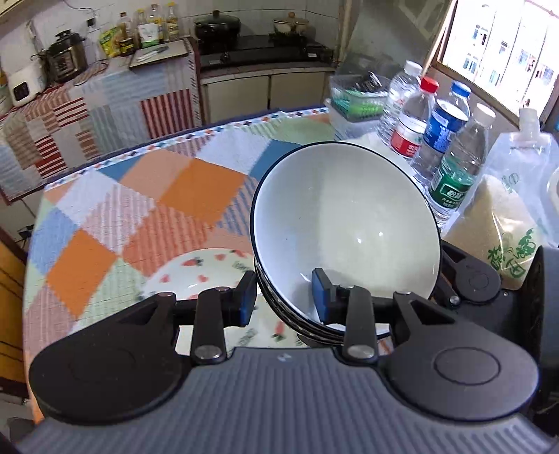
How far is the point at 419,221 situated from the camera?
0.16 m

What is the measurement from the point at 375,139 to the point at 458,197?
19.6cm

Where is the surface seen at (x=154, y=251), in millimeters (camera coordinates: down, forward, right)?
(55, 359, -195)

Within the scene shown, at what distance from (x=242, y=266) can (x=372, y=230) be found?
18.0 centimetres

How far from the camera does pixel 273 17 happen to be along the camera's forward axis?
4.251ft

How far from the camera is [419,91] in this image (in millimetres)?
356

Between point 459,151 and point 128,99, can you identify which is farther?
point 128,99

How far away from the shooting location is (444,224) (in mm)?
391

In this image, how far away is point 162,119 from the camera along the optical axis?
3.741 feet

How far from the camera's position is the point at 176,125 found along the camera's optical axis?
119.8 centimetres

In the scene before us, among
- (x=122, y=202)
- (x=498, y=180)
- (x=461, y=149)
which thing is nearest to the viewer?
(x=498, y=180)

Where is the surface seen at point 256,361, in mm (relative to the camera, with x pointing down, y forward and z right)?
(37, 57, -7)

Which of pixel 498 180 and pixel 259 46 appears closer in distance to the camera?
pixel 498 180

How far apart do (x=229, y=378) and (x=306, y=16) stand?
186.9 centimetres

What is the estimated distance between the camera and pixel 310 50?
47.77 inches

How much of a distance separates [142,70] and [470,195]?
1.24 m

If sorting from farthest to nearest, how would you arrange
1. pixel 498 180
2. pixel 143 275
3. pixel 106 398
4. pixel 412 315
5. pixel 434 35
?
pixel 434 35 > pixel 143 275 > pixel 498 180 > pixel 412 315 > pixel 106 398

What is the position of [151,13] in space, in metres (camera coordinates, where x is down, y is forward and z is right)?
(-1.107, 0.972, -0.723)

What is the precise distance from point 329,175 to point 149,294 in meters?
0.24

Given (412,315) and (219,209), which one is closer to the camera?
(412,315)

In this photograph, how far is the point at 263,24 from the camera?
51.59 inches

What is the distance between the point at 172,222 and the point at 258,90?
42.49 inches

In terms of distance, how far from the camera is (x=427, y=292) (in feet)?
0.45
